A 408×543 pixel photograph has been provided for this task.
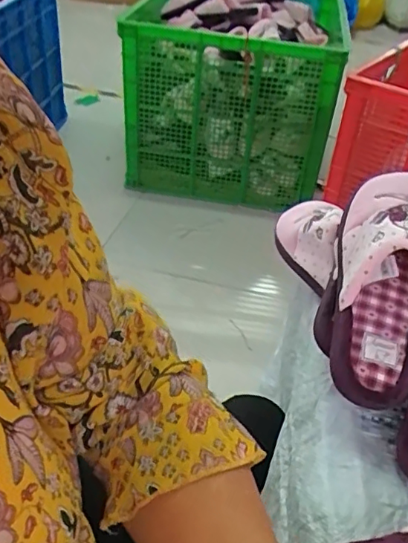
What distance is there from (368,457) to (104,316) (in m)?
0.276

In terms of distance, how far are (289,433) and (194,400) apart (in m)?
0.220

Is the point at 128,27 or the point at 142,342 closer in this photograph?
the point at 142,342

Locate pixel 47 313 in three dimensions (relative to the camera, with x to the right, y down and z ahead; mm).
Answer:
(-73, 20, 251)

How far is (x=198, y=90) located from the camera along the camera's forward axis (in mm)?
1488

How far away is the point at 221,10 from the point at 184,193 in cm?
55.6

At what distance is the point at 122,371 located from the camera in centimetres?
31.9

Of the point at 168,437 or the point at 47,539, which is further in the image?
the point at 168,437

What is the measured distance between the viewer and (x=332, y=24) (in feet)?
5.614

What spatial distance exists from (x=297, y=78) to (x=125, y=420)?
1.270 meters

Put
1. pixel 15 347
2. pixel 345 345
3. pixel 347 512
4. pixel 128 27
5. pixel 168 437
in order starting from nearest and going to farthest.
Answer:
pixel 15 347
pixel 168 437
pixel 347 512
pixel 345 345
pixel 128 27

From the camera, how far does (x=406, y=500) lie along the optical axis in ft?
1.370

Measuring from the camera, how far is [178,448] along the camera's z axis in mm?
306

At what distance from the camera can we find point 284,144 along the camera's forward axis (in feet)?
5.100

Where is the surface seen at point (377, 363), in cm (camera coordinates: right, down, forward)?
(15.0, 8.0, 45.3)

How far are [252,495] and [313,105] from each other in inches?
51.65

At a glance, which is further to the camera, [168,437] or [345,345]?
[345,345]

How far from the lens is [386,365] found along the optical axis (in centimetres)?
45.4

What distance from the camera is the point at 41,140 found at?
0.250 metres

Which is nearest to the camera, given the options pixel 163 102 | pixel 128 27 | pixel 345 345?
pixel 345 345

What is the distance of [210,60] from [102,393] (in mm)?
1270

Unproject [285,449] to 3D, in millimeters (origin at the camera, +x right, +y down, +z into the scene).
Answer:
(80, 175, 516)

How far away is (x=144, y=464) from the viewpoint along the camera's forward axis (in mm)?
309
